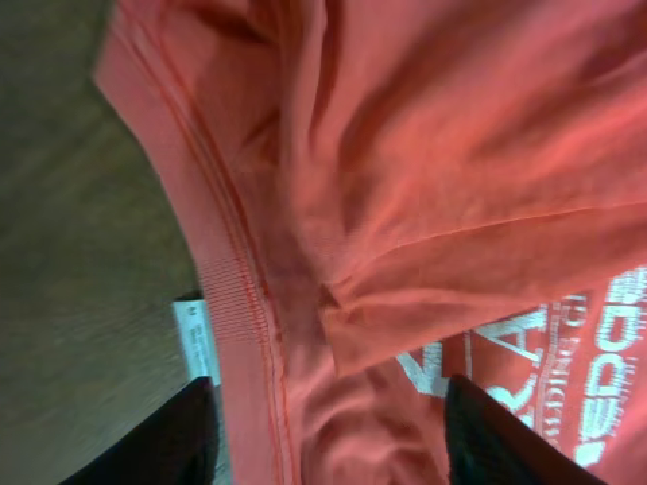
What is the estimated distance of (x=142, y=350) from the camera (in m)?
0.161

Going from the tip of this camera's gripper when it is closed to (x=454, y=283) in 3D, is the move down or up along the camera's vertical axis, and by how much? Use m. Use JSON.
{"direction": "up", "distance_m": 0.020}

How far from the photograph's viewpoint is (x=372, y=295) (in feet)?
0.468

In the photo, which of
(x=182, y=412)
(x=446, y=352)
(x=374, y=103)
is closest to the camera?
(x=182, y=412)

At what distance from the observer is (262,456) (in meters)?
0.172

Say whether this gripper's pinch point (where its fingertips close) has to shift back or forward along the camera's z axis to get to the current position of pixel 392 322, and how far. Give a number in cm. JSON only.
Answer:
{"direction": "forward", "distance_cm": 4.9}

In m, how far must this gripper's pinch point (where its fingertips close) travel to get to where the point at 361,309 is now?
0.051

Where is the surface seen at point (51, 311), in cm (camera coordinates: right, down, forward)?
(-9.6, 2.5, 15.6)

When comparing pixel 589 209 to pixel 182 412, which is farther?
pixel 589 209

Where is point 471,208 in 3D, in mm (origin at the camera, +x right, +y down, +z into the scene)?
(48, -11, 142)

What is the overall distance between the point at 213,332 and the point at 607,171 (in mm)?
148

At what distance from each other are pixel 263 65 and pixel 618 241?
13.3cm

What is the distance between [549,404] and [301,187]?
0.395 feet

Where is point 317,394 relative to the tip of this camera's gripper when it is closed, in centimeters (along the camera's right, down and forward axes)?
(-0.4, 2.4, 7.3)

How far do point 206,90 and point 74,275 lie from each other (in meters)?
0.079

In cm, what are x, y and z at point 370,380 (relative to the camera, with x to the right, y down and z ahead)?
(1.8, 5.3, 16.7)

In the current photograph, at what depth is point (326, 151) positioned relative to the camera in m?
0.134

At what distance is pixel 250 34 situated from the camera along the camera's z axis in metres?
0.142

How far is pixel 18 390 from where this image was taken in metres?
0.160

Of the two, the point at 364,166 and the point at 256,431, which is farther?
the point at 256,431

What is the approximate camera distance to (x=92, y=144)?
146 mm

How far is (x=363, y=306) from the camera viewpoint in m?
0.143

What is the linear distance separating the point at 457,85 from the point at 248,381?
126 mm

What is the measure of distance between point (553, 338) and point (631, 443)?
67 mm

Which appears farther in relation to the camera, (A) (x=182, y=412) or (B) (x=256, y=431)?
(B) (x=256, y=431)

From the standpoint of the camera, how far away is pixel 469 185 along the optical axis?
14.0 centimetres

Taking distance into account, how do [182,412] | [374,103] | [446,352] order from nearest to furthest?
[182,412]
[374,103]
[446,352]
